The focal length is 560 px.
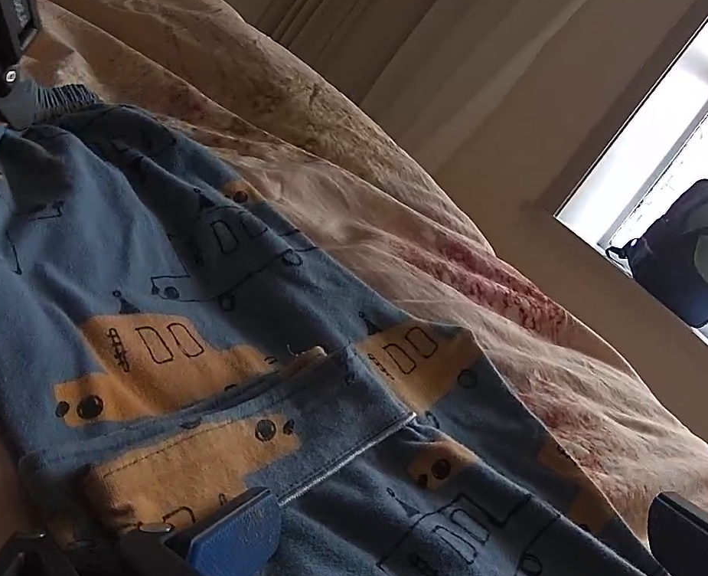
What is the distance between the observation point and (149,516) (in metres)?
0.128

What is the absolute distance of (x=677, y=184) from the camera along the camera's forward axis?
6.559ft

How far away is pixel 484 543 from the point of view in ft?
0.588

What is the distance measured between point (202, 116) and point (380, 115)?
59.82 inches

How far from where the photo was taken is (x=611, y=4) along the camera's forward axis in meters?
1.521

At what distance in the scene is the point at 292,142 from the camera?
1.465 ft

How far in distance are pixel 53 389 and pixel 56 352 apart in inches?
0.59

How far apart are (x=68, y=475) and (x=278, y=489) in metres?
0.063

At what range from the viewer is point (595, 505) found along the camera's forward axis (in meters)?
0.220

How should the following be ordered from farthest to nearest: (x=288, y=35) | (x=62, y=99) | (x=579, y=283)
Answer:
1. (x=288, y=35)
2. (x=579, y=283)
3. (x=62, y=99)

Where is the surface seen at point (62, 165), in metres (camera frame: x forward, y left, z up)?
(0.226, 0.130, 0.056)

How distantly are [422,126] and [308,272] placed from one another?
153.1cm

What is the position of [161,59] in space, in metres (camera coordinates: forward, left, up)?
(0.449, 0.171, 0.197)

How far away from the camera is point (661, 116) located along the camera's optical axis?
67.01 inches

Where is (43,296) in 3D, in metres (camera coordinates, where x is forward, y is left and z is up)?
(0.175, 0.107, 0.000)

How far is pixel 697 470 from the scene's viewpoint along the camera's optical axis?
1.057 feet

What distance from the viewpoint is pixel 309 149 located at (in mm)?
447

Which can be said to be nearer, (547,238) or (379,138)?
(379,138)

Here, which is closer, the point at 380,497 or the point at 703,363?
the point at 380,497

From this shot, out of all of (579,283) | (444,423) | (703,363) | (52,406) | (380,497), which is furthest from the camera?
(579,283)

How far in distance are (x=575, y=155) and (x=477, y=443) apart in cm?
156.4

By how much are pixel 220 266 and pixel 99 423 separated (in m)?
0.127

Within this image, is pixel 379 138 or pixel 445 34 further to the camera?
pixel 445 34
